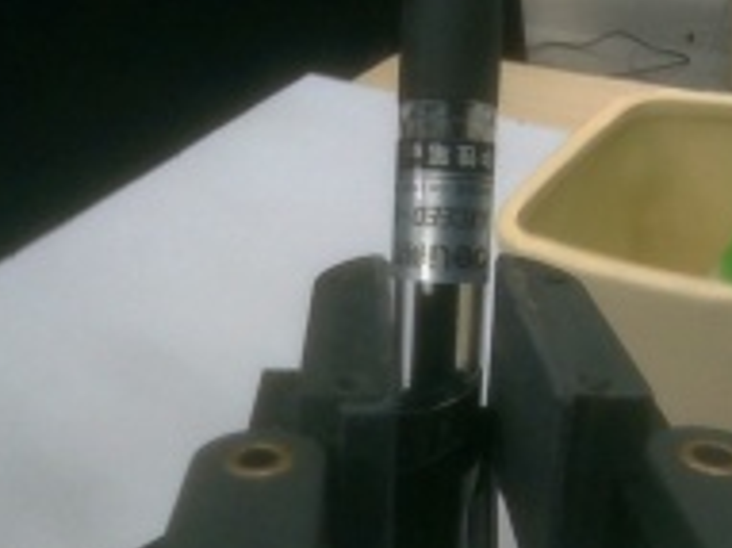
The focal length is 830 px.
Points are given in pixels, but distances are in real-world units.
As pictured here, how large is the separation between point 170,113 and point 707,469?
977 mm

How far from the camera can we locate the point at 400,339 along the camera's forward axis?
0.316 ft

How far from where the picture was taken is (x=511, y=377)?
0.091 metres

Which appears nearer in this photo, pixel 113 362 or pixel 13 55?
pixel 113 362

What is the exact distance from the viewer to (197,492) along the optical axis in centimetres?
6.6

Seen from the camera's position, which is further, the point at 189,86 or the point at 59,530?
the point at 189,86

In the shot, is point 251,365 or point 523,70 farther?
point 523,70

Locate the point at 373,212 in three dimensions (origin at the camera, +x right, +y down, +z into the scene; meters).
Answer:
(0.004, -0.032, 0.441)

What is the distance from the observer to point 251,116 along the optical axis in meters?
0.577

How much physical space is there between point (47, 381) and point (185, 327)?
0.226ft

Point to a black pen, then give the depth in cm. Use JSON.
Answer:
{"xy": [446, 174], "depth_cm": 9.7}

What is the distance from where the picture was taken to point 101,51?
0.903 metres

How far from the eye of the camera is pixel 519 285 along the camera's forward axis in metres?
0.099

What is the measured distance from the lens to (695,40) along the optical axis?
6.348ft

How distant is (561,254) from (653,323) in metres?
0.026

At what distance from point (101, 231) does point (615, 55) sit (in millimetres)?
1730

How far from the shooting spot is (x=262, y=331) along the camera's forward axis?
38.2cm

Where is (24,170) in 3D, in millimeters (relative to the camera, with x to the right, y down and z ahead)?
(-357, -108, 867)
